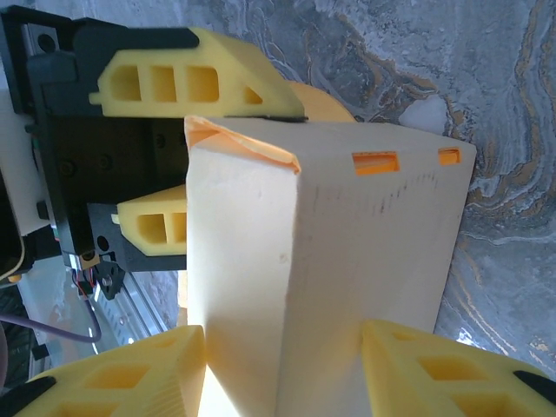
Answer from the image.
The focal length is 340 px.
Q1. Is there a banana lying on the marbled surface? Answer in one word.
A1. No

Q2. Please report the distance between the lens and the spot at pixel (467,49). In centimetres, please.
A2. 12.8 cm.

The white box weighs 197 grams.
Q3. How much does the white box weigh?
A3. The white box weighs 197 grams.

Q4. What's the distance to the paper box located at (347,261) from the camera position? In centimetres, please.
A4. 8.1 cm.

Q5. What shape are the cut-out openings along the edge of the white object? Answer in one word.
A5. Rectangular

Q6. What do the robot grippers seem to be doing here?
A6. Handling a white box

